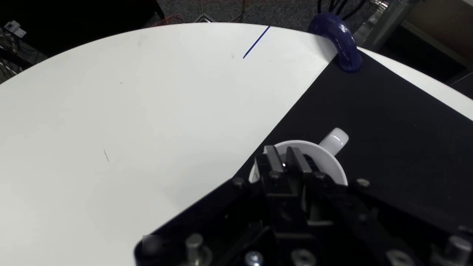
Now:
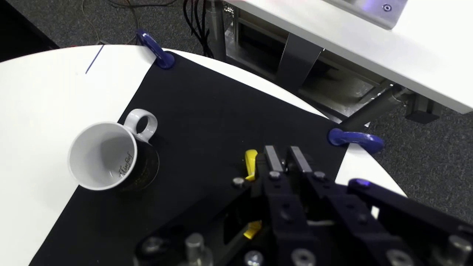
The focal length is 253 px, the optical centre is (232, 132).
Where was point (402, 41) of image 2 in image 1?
out of view
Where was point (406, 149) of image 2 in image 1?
out of view
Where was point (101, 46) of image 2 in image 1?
[266, 28]
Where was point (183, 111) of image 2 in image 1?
[365, 134]
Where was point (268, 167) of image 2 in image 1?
on the gripper
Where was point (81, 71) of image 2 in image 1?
[238, 55]
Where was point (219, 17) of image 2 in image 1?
[405, 11]
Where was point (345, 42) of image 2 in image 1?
out of view
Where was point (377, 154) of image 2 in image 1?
out of view
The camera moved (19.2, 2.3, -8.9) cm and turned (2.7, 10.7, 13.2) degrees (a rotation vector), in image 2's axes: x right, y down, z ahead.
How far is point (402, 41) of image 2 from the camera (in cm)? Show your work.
In image 1: out of view, so can't triangulate
Estimated depth ≈ 44.5 cm
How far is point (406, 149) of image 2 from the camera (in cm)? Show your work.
In image 1: out of view, so can't triangulate
Estimated depth ≈ 116.5 cm
